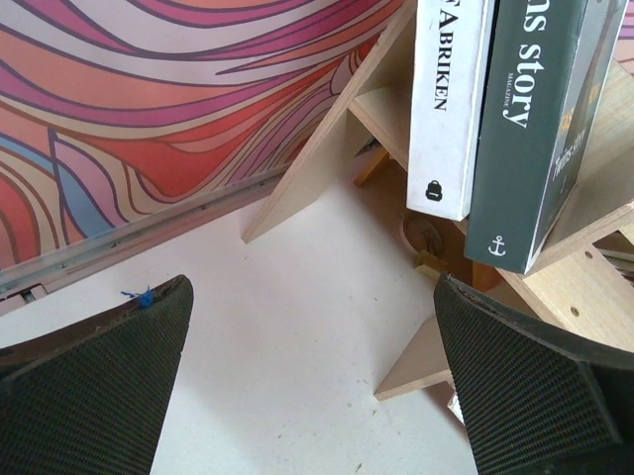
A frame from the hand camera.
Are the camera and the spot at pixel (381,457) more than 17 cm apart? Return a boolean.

True

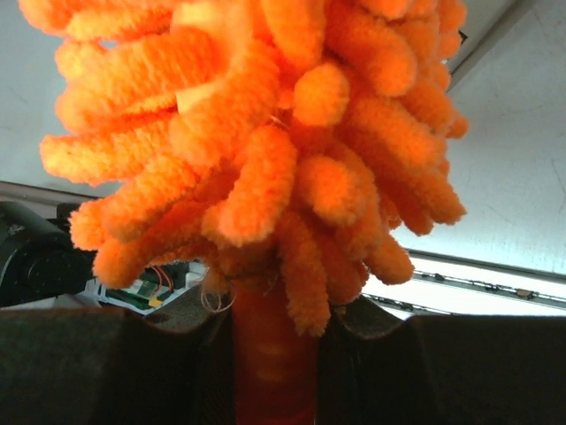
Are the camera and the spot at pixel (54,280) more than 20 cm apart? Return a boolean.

True

